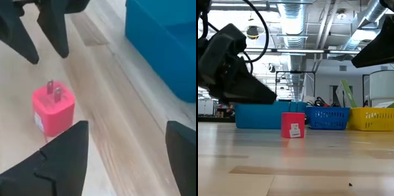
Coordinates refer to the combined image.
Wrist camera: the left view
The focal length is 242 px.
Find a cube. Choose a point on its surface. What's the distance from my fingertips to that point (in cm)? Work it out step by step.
Where the fingertips would meet: pixel (128, 130), depth ≈ 10.9 cm
Cube: pixel (51, 108), depth ≈ 22.1 cm
Forward = object depth - fingertip depth = 22.1 - 10.9 = 11.2 cm
Right of the fingertips ≈ -6.0 cm
Down from the fingertips ≈ -0.1 cm
Straight-line distance = sqrt(forward^2 + right^2 + down^2) = sqrt(11.2^2 + (-6.0)^2 + (-0.1)^2) = 12.7 cm
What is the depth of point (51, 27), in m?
0.257
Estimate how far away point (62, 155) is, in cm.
7.1
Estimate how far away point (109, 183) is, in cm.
22.0
